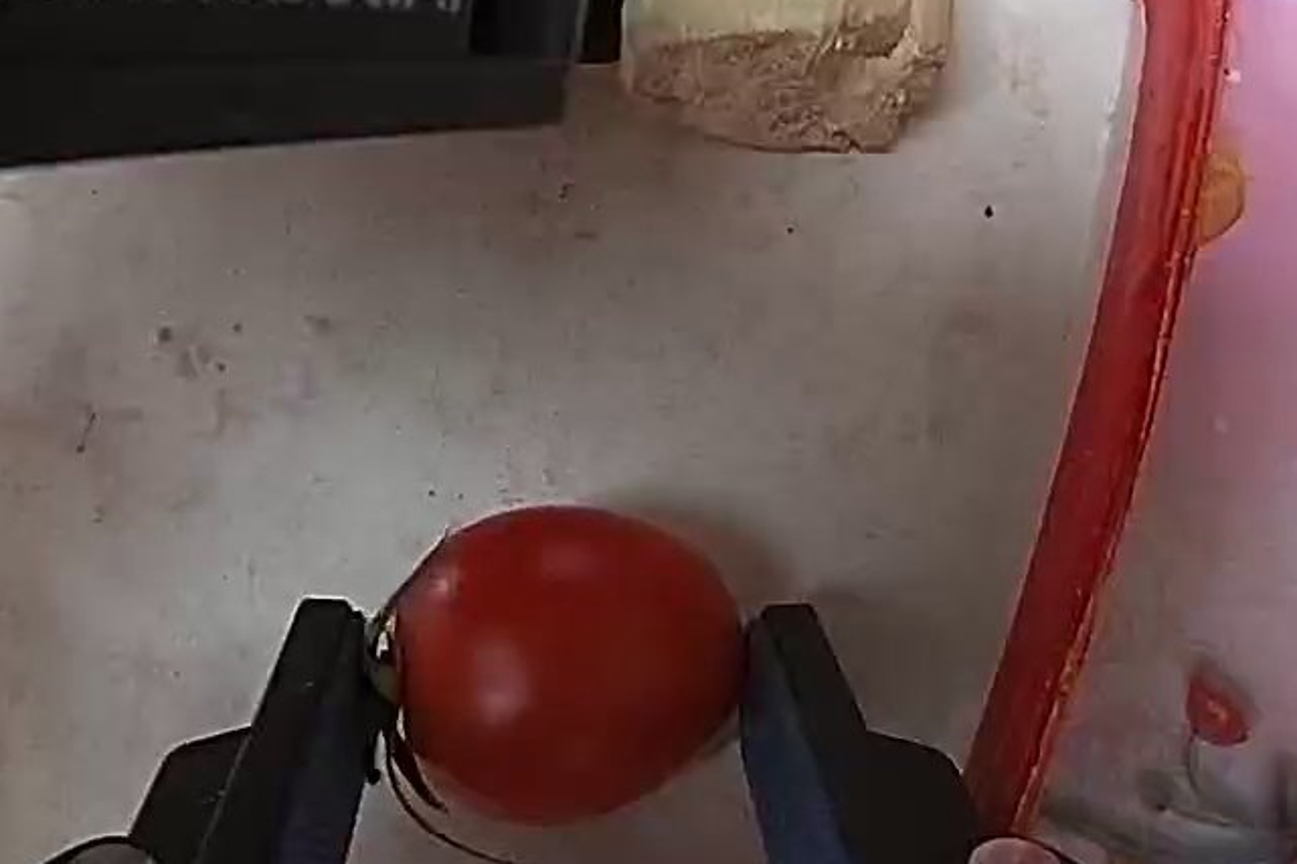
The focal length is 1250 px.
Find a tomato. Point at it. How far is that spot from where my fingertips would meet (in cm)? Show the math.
Where the fingertips would meet: pixel (553, 659), depth ≈ 12.9 cm
Tomato: pixel (563, 666), depth ≈ 10.6 cm
Ahead = object depth − fingertip depth = 10.6 − 12.9 = -2.3 cm
Right of the fingertips ≈ 0.1 cm
Down from the fingertips ≈ -0.6 cm
Total distance = √(ahead² + right² + down²) = √((-2.3)² + 0.1² + (-0.6)²) = 2.4 cm
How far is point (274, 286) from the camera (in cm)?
16.0
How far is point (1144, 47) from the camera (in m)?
0.137
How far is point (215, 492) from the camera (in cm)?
15.3
